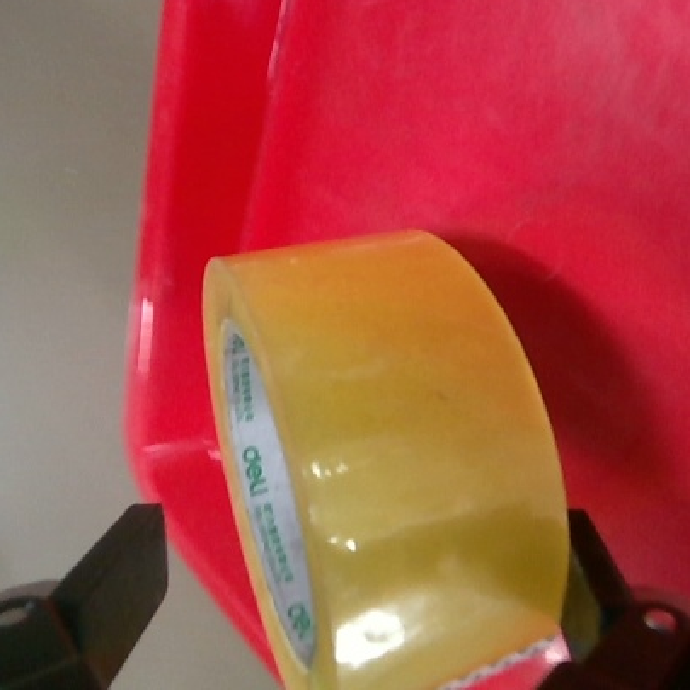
Please say whether the red tray at (656, 92) lies to the right of the robot's hand.
yep

The tape at (392, 469), left or right of the fingertips, and how much in inches? Reply in plain English.
Best guess: 0.3 in right.

